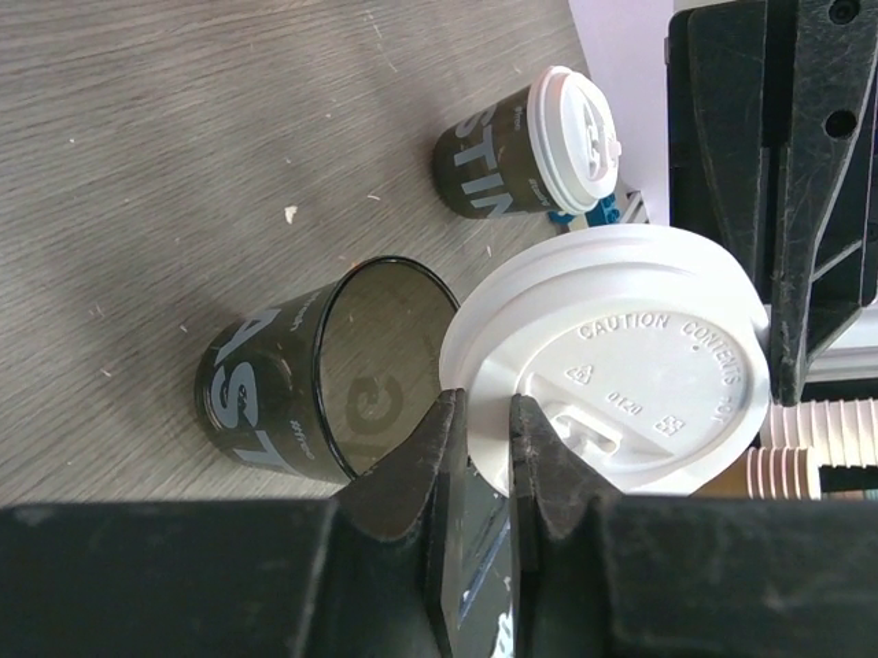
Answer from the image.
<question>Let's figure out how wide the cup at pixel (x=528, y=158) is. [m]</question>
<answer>about 0.077 meters</answer>
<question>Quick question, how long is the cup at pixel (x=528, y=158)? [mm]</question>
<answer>about 119 millimeters</answer>
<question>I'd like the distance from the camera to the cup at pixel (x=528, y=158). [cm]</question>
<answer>about 34.5 centimeters</answer>
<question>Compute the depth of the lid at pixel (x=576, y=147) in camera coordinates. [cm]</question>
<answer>about 34.9 centimeters</answer>
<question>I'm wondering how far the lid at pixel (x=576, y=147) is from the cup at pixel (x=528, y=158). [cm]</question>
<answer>about 3.0 centimeters</answer>
